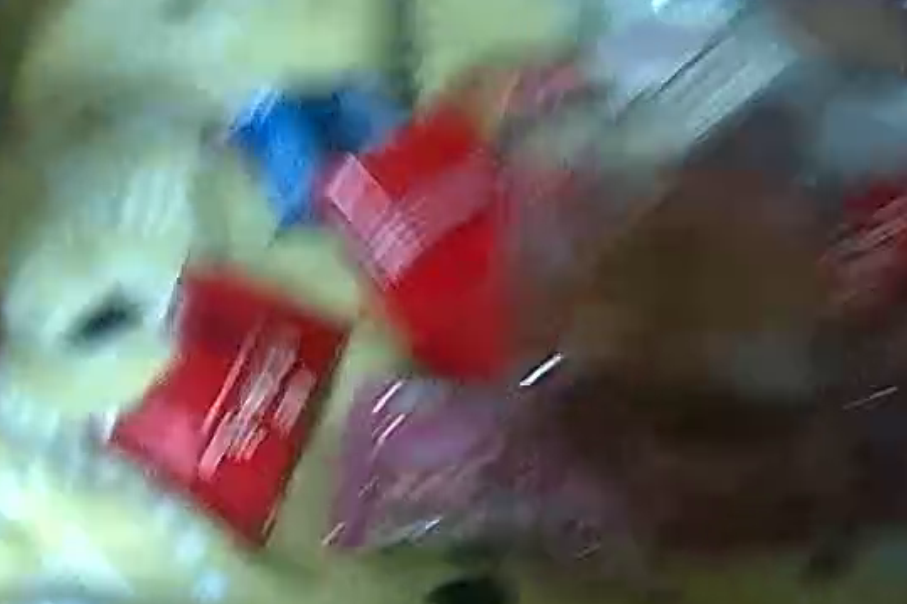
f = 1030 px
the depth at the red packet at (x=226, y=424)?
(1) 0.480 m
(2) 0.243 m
(2) 0.243 m
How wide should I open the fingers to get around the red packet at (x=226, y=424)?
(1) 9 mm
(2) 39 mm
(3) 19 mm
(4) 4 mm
(2) 39 mm
